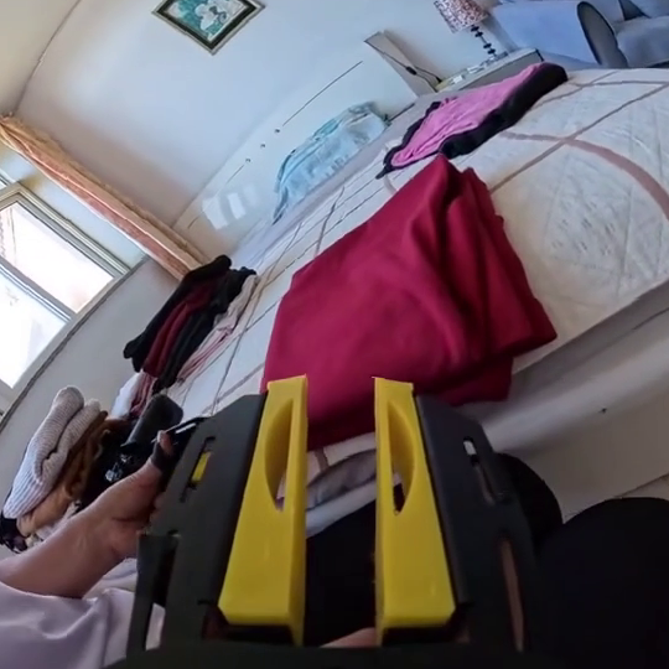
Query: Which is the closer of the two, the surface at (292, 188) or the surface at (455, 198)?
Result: The nearer one is the surface at (455, 198).
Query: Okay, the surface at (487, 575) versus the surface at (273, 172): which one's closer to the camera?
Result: That would be the surface at (487, 575).
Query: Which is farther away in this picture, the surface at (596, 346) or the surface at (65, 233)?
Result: The surface at (65, 233) sits farther back.
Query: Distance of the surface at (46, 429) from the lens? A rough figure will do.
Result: Maybe 62cm.
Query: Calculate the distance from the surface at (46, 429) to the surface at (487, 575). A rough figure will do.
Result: It's about 91cm.
